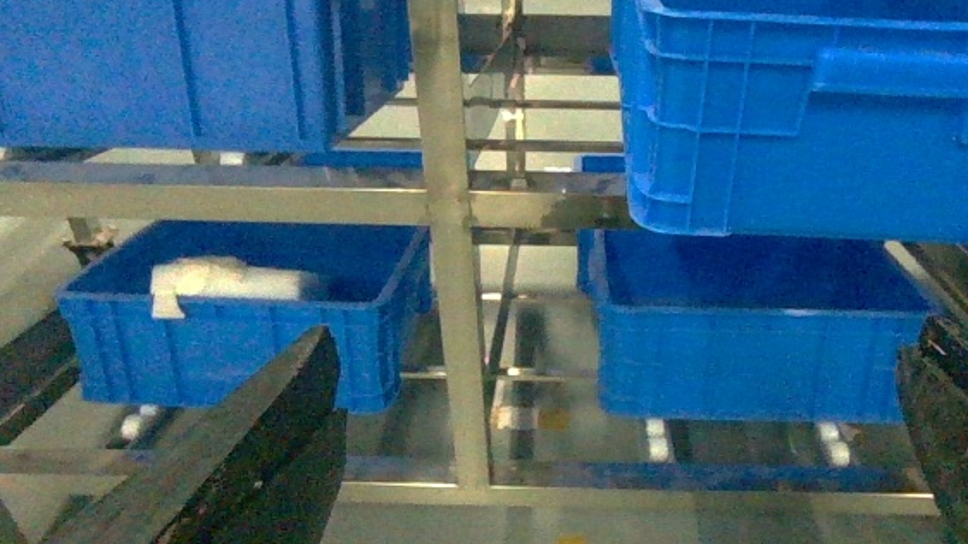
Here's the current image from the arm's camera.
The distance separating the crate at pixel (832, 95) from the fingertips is 0.394 m.
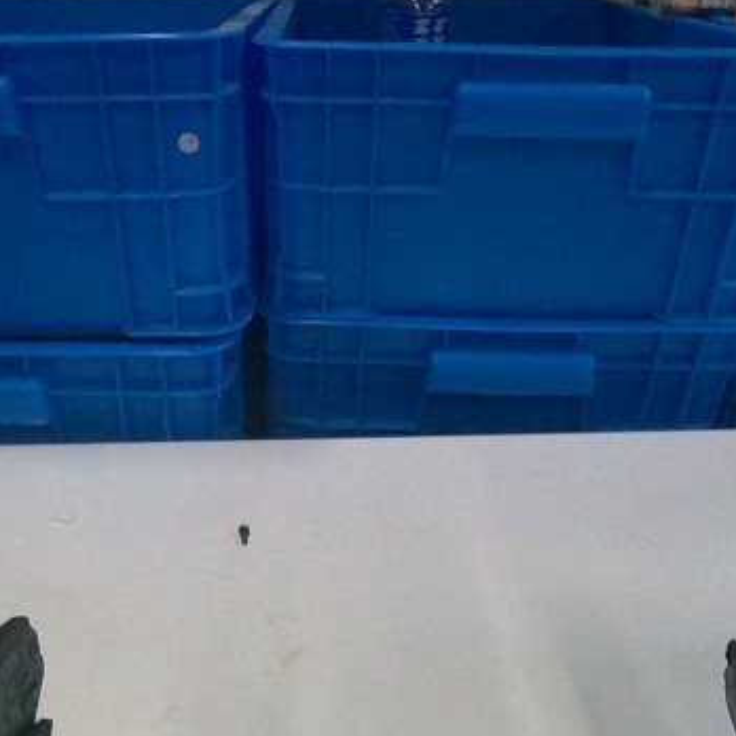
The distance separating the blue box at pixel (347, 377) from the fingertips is 0.447 m.
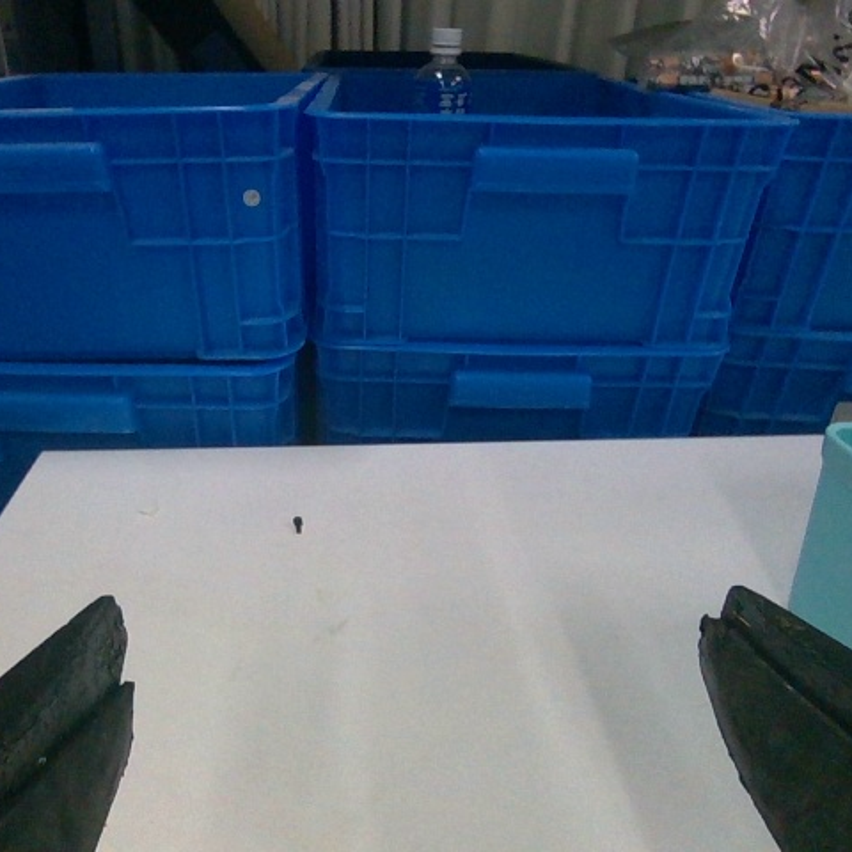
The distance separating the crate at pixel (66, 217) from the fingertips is 0.418 m.
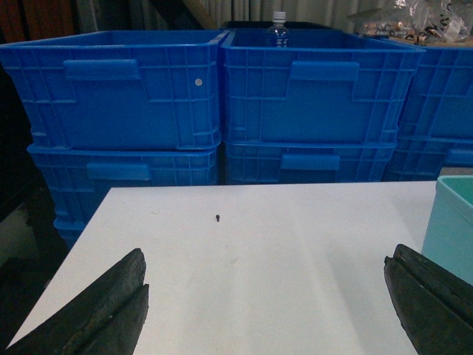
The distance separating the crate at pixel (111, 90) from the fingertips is 0.426 m.
